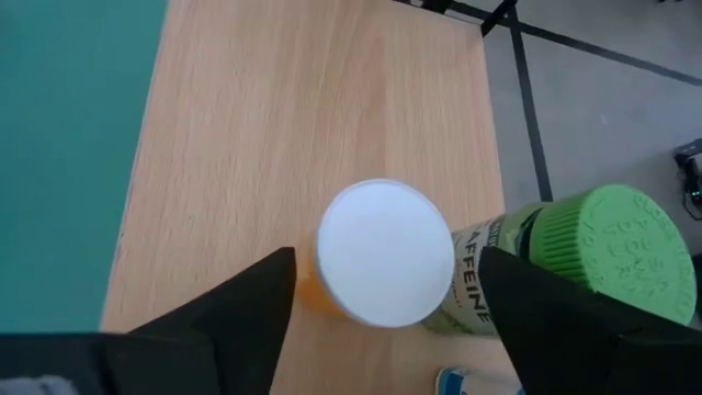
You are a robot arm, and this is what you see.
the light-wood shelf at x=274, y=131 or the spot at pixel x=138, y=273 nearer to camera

the spot at pixel x=138, y=273

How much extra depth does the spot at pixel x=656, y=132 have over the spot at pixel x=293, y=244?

~68.2 inches

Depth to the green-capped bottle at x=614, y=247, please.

~3.7 inches

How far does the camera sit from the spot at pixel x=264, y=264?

~3.5 inches

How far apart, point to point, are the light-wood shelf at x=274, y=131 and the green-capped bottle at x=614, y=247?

~5.7 inches

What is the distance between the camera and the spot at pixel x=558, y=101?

~67.4 inches

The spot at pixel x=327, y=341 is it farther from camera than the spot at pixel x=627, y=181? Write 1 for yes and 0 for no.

0

